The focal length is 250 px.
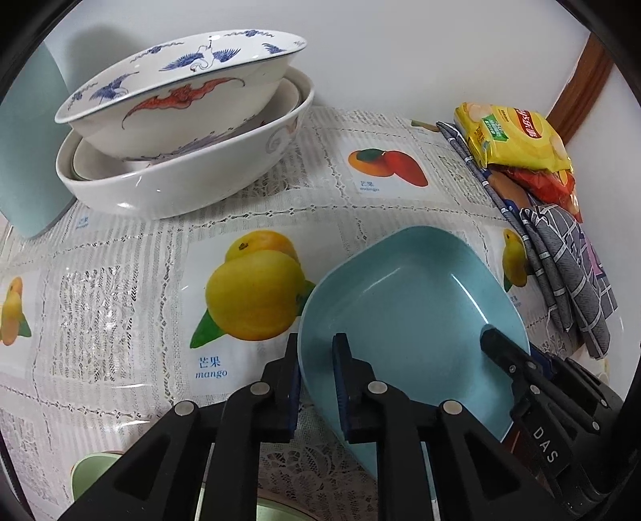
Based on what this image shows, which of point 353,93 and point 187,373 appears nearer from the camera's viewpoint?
point 187,373

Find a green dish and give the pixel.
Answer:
(92,469)

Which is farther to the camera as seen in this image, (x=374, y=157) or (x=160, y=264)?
(x=374, y=157)

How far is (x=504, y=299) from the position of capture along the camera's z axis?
0.136 meters

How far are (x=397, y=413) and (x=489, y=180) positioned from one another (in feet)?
0.998

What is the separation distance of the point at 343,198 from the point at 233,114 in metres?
0.099

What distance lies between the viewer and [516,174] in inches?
9.51

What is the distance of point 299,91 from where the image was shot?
0.135 meters

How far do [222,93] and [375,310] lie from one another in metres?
0.146

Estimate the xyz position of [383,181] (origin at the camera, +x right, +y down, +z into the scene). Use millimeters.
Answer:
(58, -84, 195)

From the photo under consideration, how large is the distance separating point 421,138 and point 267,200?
0.747 ft

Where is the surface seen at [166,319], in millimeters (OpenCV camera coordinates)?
(-82, 22, 117)

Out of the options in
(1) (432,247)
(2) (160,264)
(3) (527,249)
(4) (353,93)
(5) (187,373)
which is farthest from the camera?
(4) (353,93)

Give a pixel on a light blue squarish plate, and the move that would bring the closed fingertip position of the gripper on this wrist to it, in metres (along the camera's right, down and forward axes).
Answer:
[405, 305], offset (0.058, -0.018, 0.021)

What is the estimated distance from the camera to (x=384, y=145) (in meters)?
0.226

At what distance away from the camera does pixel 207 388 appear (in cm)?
10.6

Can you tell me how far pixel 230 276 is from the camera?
0.425 ft

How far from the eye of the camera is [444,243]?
0.502 ft

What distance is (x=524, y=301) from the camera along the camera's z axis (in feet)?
0.572
